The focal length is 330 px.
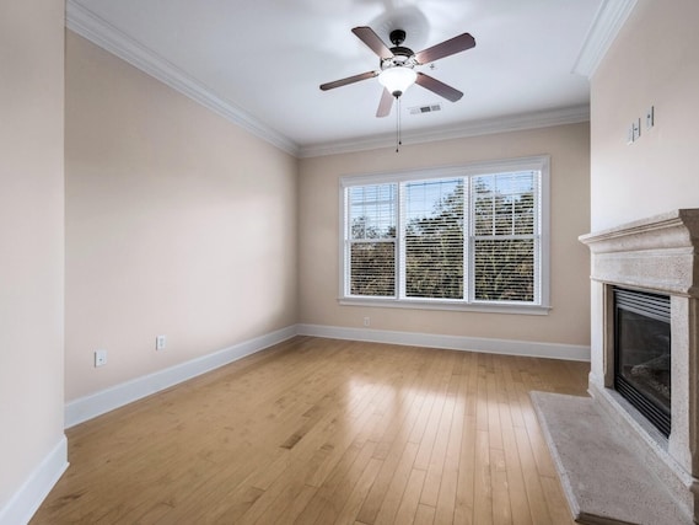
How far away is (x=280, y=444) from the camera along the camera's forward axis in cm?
222

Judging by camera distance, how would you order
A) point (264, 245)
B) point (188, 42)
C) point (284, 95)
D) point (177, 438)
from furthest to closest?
point (264, 245) → point (284, 95) → point (188, 42) → point (177, 438)

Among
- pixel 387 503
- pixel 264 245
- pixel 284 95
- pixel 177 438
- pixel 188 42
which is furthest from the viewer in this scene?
pixel 264 245

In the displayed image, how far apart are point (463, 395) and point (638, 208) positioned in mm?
1980

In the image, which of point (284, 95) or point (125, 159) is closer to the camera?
point (125, 159)

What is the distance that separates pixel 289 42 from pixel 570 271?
391cm

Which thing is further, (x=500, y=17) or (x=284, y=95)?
(x=284, y=95)

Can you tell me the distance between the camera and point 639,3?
2.10m

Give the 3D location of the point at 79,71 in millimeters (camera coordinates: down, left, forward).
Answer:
(-1409, 1993, 2562)

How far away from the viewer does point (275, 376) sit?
3.51 meters

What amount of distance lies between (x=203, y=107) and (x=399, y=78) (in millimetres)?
2283

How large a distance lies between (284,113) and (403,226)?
2189 millimetres

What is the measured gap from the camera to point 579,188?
12.9 feet

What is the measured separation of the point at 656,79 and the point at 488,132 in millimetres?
2534

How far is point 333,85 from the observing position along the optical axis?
274cm

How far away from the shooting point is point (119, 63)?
2.85 m

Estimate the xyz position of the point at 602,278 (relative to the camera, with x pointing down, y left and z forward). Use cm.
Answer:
(12, -197, 251)

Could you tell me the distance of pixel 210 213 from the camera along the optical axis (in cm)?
378

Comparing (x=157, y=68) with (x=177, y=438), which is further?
(x=157, y=68)

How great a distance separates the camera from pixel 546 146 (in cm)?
405

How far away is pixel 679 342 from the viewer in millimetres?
1589

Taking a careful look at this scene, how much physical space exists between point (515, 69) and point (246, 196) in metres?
3.28

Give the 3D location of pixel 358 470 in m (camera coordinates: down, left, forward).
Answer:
(1.20, -0.05, 1.92)
